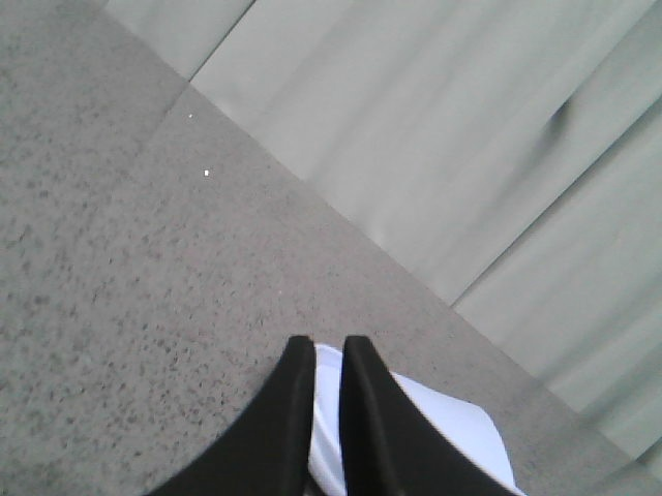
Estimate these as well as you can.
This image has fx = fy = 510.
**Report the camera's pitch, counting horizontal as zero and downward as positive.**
18°

